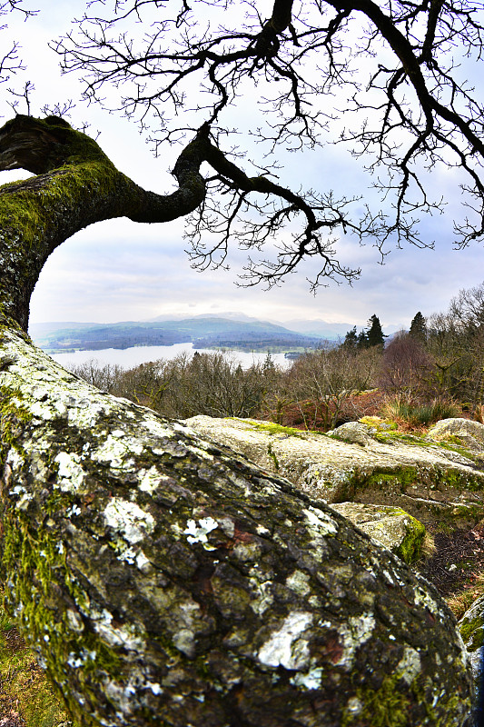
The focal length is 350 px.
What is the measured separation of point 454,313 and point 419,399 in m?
25.9

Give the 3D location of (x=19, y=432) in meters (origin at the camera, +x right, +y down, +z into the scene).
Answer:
(-0.72, 0.22, 1.14)

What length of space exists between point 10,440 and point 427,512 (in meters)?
5.80

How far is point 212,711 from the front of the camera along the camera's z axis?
29.7 inches

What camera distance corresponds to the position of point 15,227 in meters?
2.09

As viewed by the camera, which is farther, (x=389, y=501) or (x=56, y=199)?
(x=389, y=501)

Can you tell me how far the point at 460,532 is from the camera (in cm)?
495

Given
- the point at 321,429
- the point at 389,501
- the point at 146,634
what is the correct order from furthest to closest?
the point at 321,429 → the point at 389,501 → the point at 146,634

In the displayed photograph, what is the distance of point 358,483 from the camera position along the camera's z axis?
536 cm

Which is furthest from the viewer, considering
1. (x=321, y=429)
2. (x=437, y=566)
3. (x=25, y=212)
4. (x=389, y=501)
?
(x=321, y=429)

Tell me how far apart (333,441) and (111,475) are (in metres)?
6.34

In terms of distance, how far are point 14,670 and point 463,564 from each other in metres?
5.08

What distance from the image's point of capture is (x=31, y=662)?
367 cm

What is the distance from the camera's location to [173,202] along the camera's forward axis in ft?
12.8

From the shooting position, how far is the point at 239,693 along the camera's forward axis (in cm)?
76

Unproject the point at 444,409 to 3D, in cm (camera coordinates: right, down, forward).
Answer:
(735, 166, 1285)

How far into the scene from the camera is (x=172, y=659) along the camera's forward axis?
0.77 m

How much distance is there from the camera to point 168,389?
3328 centimetres

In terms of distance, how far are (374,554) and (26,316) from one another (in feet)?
6.92

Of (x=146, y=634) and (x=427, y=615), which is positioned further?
(x=427, y=615)

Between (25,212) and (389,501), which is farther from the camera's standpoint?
(389,501)

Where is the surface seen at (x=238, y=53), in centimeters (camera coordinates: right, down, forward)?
(-5, -420, 479)

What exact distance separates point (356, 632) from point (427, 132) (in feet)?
21.6
